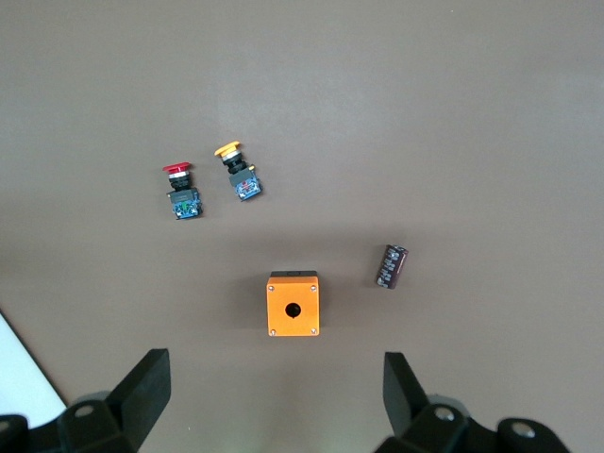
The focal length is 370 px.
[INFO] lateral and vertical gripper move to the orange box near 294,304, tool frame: 0.001 metres to the right, 0.090 metres down
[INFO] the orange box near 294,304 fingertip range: 0.360 metres
